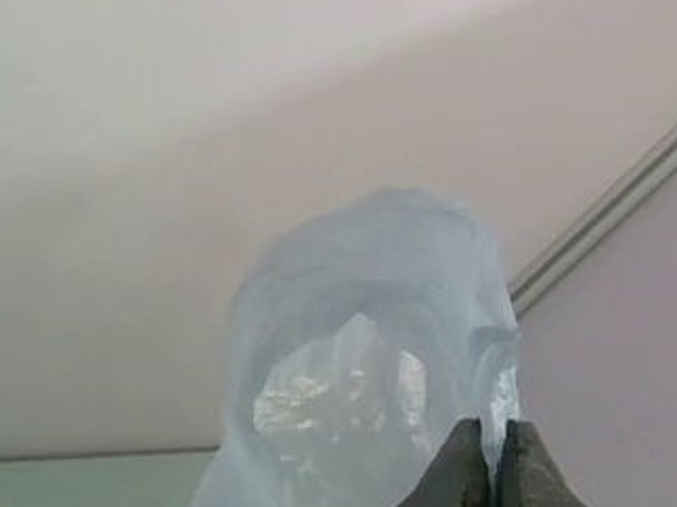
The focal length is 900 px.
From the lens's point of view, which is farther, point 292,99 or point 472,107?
point 472,107

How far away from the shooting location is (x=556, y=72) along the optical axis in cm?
67.7

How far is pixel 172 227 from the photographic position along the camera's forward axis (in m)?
0.598

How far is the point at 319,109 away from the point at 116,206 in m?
0.134

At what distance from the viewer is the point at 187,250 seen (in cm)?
62.6

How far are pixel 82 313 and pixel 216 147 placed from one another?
150 mm

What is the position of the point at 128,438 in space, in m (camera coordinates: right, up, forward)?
(-0.169, -0.155, 0.776)

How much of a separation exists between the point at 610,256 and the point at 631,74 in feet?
0.761

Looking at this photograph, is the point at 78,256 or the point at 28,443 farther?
the point at 28,443

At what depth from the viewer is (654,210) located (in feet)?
2.910

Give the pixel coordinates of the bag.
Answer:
(355,380)

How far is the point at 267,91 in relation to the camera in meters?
0.548

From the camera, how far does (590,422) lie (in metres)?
0.901

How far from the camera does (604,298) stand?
90.8 centimetres

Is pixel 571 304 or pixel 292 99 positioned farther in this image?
pixel 571 304

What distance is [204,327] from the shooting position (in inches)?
27.80

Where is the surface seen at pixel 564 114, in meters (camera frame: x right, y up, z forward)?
(0.187, 0.115, 0.732)

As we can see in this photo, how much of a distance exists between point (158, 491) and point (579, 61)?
0.492 m
